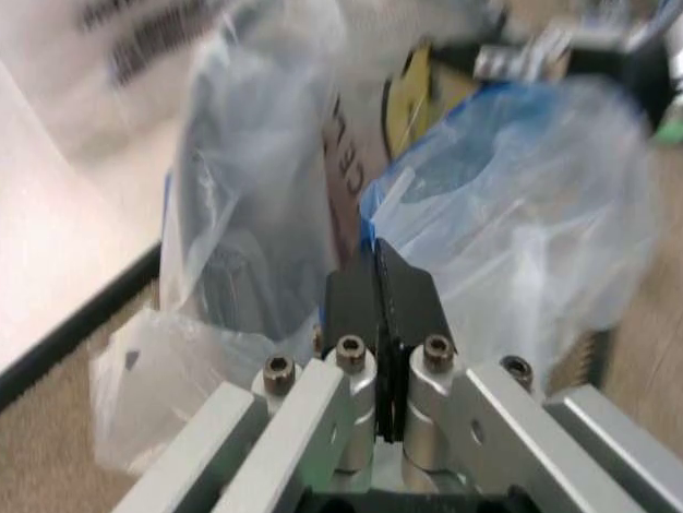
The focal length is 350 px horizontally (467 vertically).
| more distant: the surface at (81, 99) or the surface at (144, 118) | surface at (144, 118) |
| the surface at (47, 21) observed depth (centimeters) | 28 |
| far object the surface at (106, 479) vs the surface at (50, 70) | surface at (106, 479) |
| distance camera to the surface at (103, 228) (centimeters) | 46 |
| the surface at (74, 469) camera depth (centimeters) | 48 |
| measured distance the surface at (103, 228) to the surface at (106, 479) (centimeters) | 26 |
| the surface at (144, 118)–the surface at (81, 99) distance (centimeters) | 7 |
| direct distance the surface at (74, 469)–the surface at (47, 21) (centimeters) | 43 |
